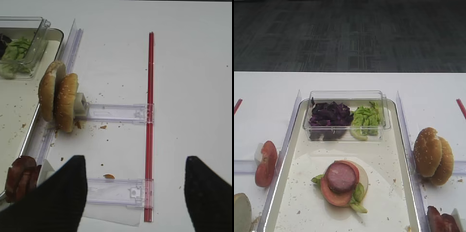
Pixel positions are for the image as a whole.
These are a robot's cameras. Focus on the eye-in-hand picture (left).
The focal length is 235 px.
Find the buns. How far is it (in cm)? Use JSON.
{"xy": [58, 102], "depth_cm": 33.5}
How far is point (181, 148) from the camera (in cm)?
37.1
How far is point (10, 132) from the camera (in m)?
0.39
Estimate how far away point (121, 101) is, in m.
0.43
